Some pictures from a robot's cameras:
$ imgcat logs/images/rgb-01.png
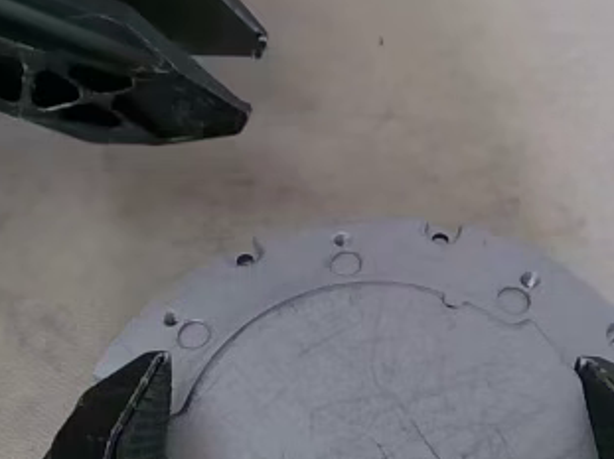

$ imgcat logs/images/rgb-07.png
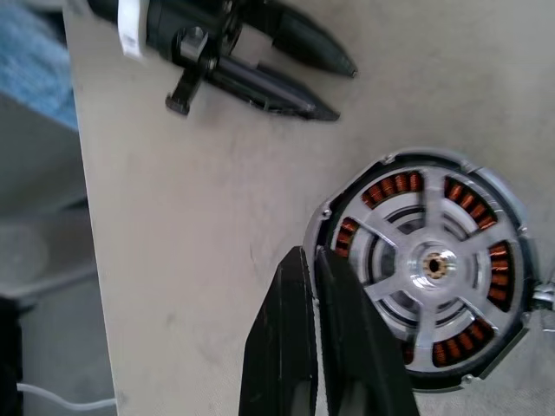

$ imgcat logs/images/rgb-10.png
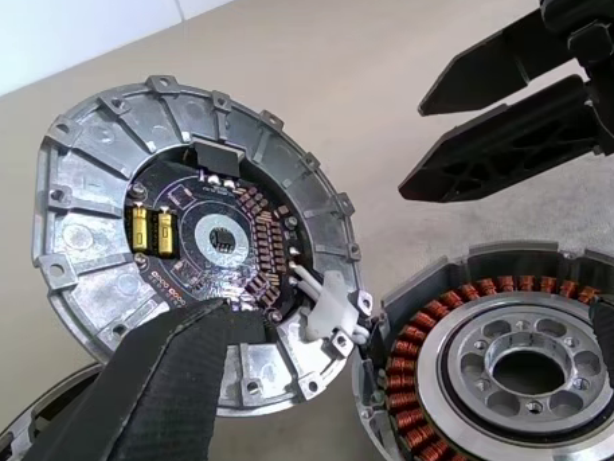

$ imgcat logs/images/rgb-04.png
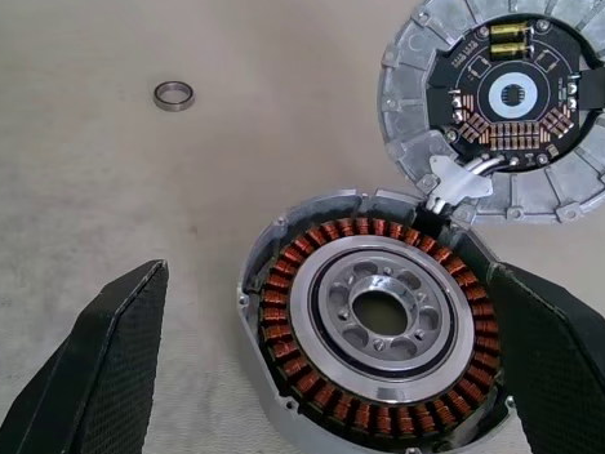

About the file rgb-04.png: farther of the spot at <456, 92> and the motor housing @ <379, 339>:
the spot at <456, 92>
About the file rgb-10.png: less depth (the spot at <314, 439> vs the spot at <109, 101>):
the spot at <109, 101>
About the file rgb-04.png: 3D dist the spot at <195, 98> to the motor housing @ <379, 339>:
0.16 m
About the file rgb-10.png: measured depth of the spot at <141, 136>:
0.12 m
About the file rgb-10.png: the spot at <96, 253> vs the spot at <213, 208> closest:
the spot at <96, 253>
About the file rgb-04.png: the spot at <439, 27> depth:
0.17 m
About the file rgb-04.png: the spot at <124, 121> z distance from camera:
0.23 m
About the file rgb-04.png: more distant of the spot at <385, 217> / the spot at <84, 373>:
the spot at <385, 217>
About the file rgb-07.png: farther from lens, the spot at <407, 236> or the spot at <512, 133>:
the spot at <512, 133>
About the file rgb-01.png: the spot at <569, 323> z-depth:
0.11 m
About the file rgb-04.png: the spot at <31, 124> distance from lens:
0.22 m
